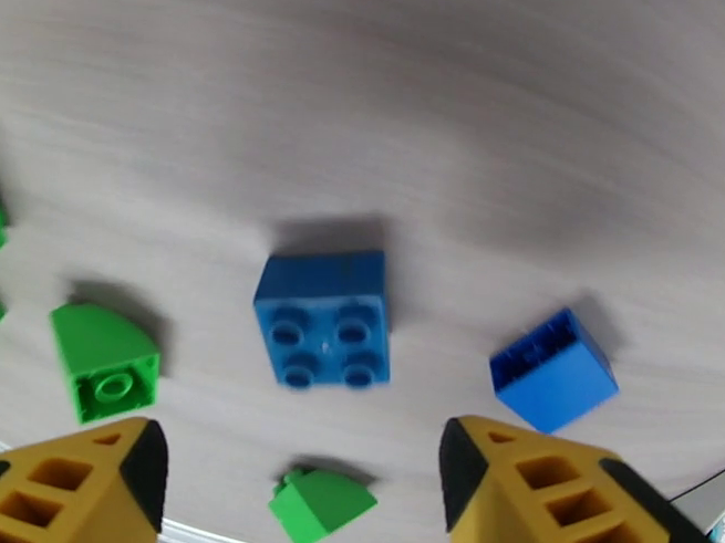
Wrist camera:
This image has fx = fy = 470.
Query: Going to the tilted blue brick @ (552, 372) and then back again, does the gripper move leftward first, in the camera's view?
Result: no
Query: Would the square blue brick @ (323, 319) have to shift right in the image to move horizontally toward the tilted blue brick @ (552, 372)?
Result: yes
